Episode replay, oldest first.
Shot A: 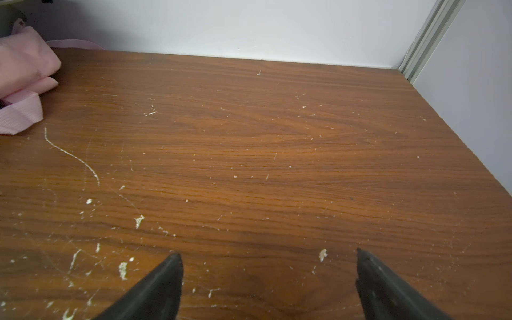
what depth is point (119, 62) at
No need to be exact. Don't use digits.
Four hundred five millimetres.
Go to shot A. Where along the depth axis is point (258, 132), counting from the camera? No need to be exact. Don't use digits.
Two hundred eighty-nine millimetres.
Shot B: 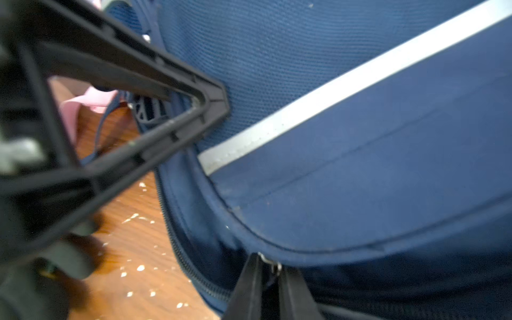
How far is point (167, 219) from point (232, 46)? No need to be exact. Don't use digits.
One hundred four millimetres.
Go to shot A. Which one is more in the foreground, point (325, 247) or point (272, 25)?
Point (325, 247).
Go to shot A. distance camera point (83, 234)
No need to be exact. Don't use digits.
One hundred seventy-seven millimetres.
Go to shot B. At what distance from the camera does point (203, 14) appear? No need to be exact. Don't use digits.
Ninety-eight millimetres.
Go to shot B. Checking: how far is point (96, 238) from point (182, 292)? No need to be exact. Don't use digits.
One hundred twenty-five millimetres.
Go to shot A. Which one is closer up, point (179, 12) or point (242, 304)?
Point (242, 304).
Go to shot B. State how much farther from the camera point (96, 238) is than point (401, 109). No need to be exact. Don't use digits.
One hundred twenty-eight millimetres.
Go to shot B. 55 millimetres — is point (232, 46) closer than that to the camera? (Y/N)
N.
